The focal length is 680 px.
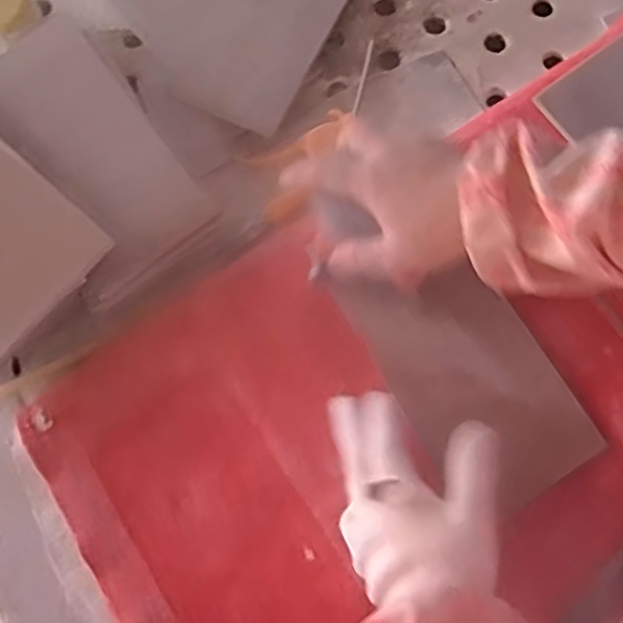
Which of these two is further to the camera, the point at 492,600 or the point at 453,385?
the point at 453,385

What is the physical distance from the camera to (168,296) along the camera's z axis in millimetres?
636

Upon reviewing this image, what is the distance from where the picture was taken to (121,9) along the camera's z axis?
2.382 ft

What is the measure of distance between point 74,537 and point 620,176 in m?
0.51

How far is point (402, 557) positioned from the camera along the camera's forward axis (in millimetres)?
464

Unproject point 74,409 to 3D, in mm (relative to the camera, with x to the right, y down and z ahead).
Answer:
(-191, 75, 635)

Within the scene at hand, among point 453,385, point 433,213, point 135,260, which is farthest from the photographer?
point 135,260

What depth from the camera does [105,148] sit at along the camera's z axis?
0.64m

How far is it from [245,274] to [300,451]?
6.20 inches

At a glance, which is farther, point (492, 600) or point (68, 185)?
point (68, 185)

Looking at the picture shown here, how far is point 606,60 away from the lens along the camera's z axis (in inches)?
22.20

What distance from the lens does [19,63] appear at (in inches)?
26.45

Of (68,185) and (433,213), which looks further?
(68,185)

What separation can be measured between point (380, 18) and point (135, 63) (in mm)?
267

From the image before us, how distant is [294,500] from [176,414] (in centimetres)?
12.2

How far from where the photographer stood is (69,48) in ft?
2.21

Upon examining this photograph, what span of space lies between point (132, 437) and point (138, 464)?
2.2 cm

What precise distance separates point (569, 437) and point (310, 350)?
0.22 metres

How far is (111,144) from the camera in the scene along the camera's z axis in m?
0.64

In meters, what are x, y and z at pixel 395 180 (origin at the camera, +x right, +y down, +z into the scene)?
(0.055, -0.086, 0.433)

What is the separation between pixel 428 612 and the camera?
42.5 centimetres

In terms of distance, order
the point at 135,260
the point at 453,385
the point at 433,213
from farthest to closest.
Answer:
the point at 135,260
the point at 453,385
the point at 433,213

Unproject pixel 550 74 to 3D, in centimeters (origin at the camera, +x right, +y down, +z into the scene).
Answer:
(22.3, -22.2, 58.3)
